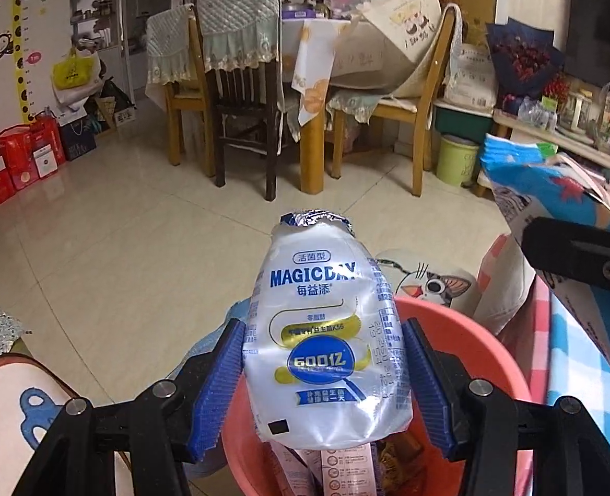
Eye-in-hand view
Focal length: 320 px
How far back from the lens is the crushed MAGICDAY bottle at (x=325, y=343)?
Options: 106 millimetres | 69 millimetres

106 millimetres

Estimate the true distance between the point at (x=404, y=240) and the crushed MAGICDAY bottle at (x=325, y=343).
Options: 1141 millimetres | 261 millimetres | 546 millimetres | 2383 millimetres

1141 millimetres

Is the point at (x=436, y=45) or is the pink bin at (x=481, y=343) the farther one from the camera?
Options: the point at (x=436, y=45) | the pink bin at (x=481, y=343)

the point at (x=436, y=45)

